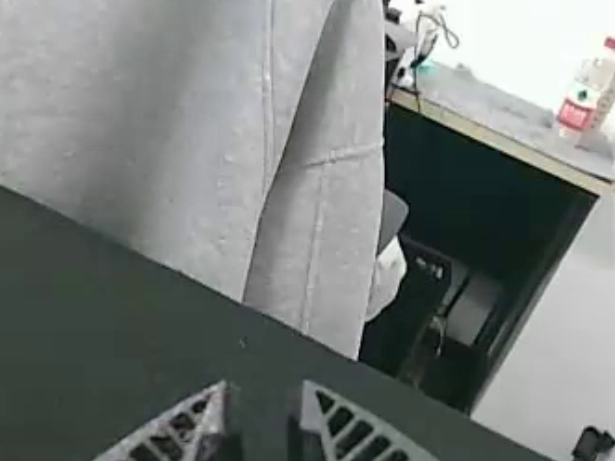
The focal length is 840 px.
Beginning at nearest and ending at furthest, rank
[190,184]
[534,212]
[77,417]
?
1. [77,417]
2. [190,184]
3. [534,212]

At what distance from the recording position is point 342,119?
21.03 inches

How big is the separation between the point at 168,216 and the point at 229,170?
5.7 cm

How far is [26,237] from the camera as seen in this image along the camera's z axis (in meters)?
0.436

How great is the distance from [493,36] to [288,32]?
1.494m

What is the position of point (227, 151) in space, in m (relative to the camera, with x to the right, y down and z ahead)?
(-0.050, -0.049, 0.524)

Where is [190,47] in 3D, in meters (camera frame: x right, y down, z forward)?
(-0.072, -0.112, 0.521)

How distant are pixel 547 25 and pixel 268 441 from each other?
1.675m

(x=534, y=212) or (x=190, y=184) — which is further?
(x=534, y=212)

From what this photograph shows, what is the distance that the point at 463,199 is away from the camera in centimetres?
174.7

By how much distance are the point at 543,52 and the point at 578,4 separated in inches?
4.74

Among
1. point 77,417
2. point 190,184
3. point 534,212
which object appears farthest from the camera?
point 534,212

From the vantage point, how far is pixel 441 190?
1.752 m

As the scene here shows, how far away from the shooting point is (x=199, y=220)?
538 mm

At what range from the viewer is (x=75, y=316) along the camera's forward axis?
38.8 centimetres

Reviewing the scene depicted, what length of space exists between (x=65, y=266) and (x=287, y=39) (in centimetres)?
19.2

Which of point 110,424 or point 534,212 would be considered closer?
point 110,424

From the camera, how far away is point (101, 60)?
528 millimetres

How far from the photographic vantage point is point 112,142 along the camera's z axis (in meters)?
0.545

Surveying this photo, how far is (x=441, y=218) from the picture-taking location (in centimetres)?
177.6

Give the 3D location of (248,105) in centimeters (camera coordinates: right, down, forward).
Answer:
(-3.6, -7.6, 51.6)

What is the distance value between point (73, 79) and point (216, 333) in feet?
0.695
